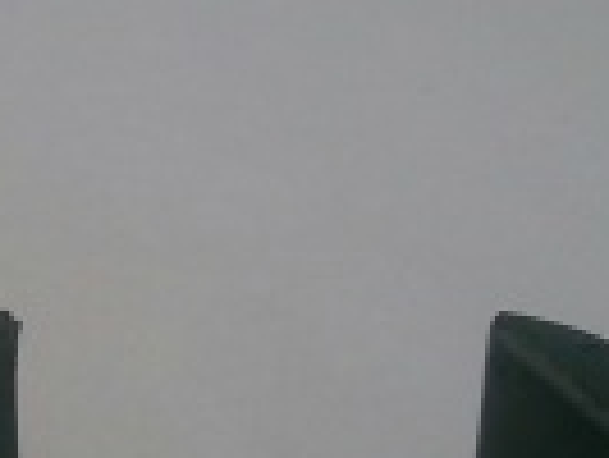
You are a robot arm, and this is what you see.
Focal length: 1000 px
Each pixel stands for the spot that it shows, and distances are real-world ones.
What is the direct line distance between the spot at pixel (249, 43) and the spot at pixel (16, 20)? 7.1 cm
What's the length of the vector from the spot at pixel (483, 121) to the spot at pixel (29, 345)? 14.2 cm
What's the z-distance of the spot at pixel (34, 414) from the camera? 18.3 cm
